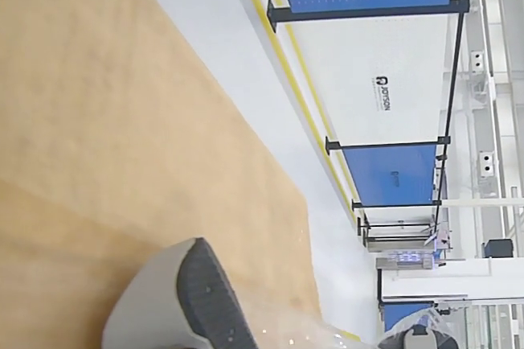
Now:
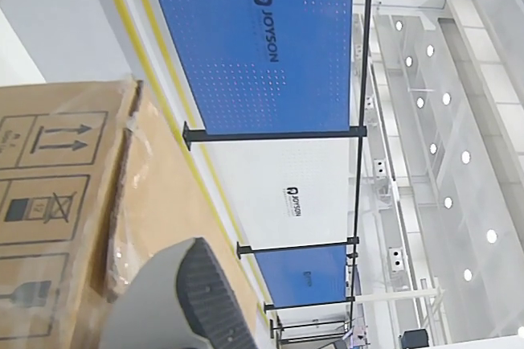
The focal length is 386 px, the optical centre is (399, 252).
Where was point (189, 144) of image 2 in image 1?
[274, 24]
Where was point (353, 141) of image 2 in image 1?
[452, 20]
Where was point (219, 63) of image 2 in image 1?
out of view
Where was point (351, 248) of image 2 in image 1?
[441, 150]
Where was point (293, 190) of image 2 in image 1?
[383, 80]
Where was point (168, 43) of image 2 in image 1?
out of view
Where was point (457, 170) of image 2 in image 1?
out of view
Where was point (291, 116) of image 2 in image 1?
out of view
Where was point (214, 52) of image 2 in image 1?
out of view
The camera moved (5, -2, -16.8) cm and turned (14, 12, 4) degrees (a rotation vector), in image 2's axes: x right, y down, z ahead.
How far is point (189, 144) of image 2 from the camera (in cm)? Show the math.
Same point in image 1: (274, 24)
Lens distortion: too large to triangulate
Depth by eye ≈ 248.7 cm
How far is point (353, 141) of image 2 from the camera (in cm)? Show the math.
Same point in image 1: (452, 20)
Lens distortion: small
Without the rotation = (452, 20) rotated by (-14, -12, -4) degrees = (358, 134)
Disparity in y = 134 − 141 = -7 px, too small to triangulate
Depth by eye ≈ 271.7 cm
